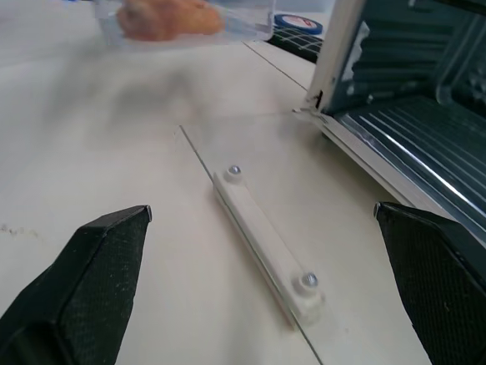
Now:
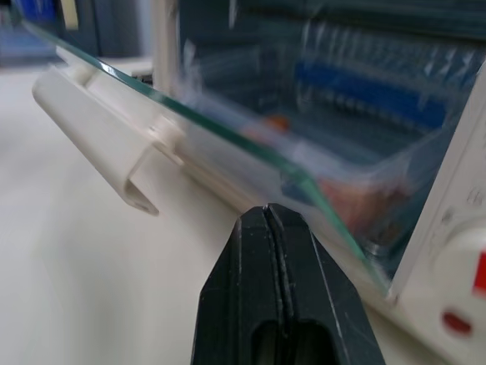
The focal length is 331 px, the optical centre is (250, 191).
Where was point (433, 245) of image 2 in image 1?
out of view
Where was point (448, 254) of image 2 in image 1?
out of view
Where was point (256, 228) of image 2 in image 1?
on the gripper
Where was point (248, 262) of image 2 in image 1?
on the gripper
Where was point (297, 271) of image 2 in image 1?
on the gripper
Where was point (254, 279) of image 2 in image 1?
on the gripper
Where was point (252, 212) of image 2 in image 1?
on the gripper
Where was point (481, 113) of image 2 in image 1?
out of view
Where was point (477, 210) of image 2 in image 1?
out of view
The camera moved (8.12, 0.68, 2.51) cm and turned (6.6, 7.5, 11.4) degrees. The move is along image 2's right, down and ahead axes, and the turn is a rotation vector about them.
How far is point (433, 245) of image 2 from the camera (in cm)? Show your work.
Same point in image 1: out of view, so can't triangulate
Depth by eye ≈ 14.7 cm
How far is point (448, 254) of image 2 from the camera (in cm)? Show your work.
Same point in image 1: out of view, so can't triangulate
Depth by eye ≈ 13.9 cm
